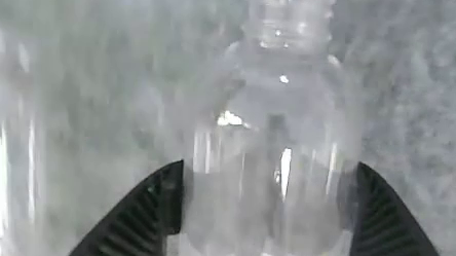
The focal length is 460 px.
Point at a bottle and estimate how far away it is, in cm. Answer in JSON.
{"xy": [273, 119], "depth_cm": 12.2}
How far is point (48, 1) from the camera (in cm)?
12.1
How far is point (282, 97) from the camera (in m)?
0.121
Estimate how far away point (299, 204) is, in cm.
12.9
